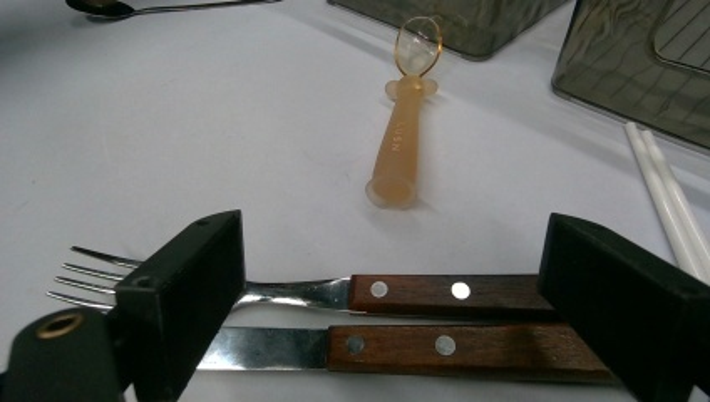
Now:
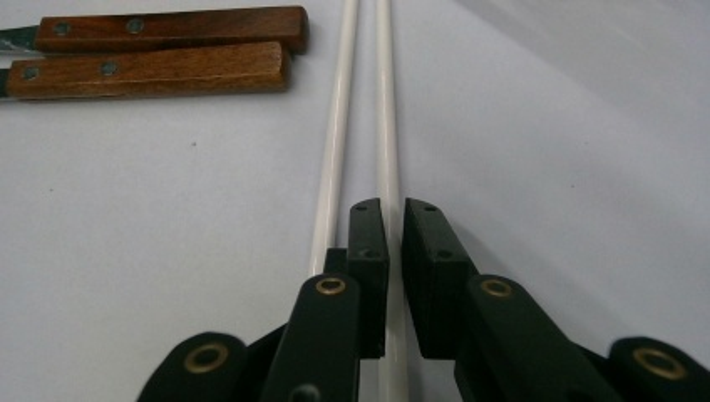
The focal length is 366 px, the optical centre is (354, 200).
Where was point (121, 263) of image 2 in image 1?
out of view
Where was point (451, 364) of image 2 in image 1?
out of view
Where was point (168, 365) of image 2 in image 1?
on the gripper
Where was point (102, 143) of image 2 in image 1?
out of view
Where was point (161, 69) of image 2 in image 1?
[510, 352]
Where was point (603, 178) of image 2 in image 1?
out of view
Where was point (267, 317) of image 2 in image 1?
out of view
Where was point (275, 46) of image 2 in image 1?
hidden
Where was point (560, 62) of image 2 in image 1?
out of view
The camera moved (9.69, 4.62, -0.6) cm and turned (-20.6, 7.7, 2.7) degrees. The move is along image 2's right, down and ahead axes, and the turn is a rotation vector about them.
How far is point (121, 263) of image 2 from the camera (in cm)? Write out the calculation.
Match in image 1: out of view, so can't triangulate
Depth by eye ≈ 11.2 cm
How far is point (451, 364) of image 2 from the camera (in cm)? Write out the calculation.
Match in image 1: out of view, so can't triangulate
Depth by eye ≈ 8.8 cm
